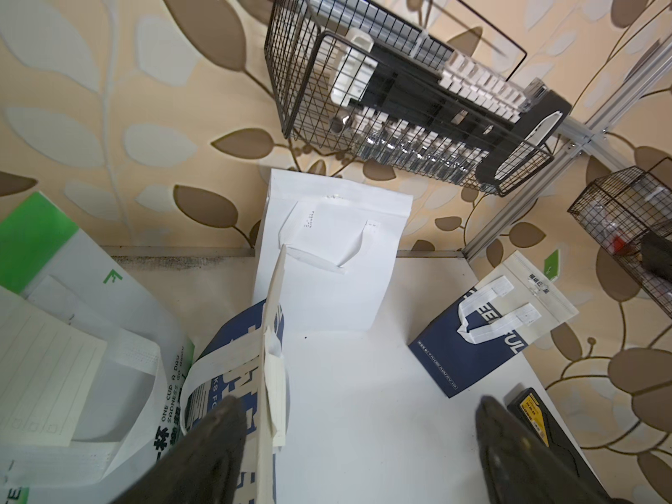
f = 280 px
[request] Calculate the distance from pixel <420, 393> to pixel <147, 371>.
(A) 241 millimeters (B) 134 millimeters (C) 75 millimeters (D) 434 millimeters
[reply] (D) 434 millimeters
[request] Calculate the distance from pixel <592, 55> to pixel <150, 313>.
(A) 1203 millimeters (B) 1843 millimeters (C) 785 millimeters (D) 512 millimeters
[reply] (C) 785 millimeters
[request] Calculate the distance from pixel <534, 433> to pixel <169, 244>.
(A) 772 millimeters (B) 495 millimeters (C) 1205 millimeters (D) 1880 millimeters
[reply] (A) 772 millimeters
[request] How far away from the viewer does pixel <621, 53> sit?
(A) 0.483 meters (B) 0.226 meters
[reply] (A) 0.483 meters
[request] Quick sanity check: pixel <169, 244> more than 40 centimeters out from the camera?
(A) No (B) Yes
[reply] (B) Yes
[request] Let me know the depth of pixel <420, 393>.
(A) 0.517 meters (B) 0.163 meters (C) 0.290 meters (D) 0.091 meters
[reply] (A) 0.517 meters
